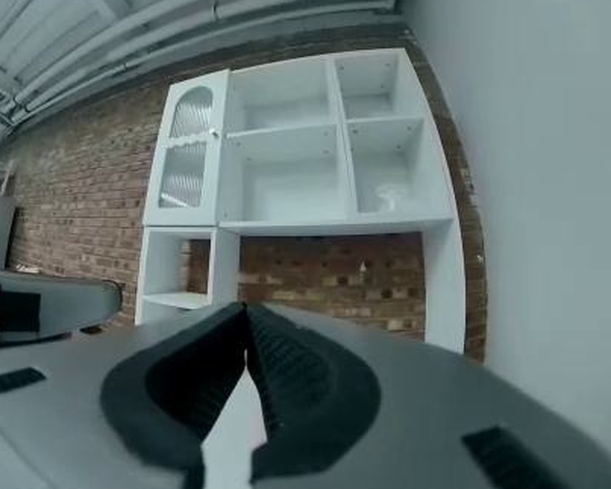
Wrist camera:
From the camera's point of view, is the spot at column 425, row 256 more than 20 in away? yes
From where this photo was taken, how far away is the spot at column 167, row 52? 97.7 cm from the camera.
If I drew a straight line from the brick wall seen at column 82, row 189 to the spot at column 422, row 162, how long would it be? Best guess: 187.1 cm.
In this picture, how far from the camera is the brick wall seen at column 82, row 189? Looks like 104.0 cm.
